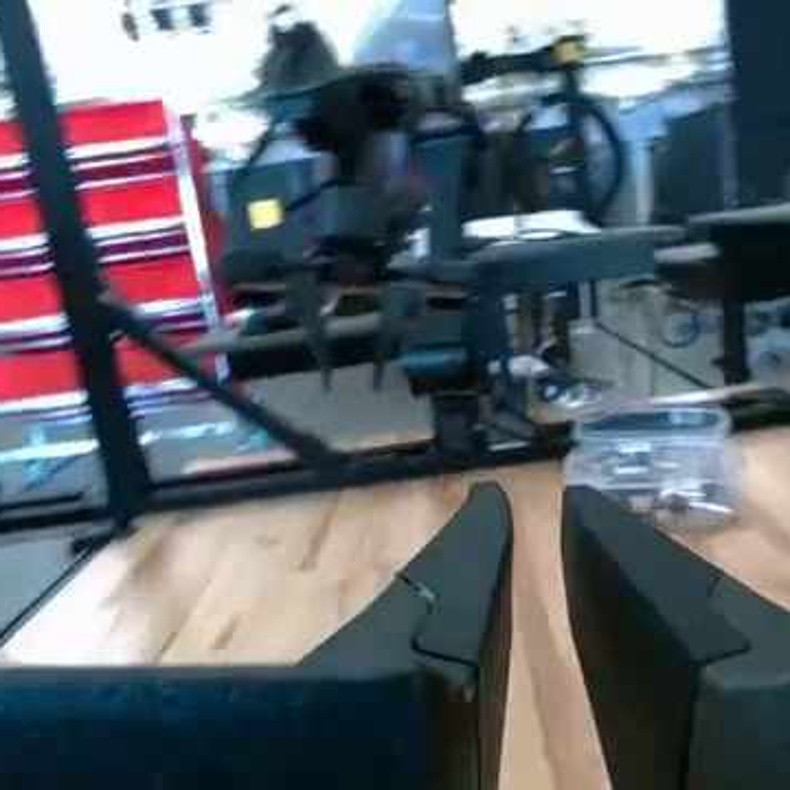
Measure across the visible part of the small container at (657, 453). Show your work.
True size ≈ 15.9 cm
Edge pixels: (565, 467), (742, 467)
Apparent size = 742 - 565 = 177 px
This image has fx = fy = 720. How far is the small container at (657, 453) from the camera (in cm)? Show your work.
Distance from the camera = focal length * true size / apparent size = 720 * 15.9 / 177 = 64.7 cm
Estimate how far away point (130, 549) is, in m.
0.676
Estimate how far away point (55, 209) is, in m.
0.687
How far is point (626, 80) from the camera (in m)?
3.048
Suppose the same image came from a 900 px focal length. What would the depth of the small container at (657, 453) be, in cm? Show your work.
Distance from the camera = focal length * true size / apparent size = 900 * 15.9 / 177 = 80.8 cm
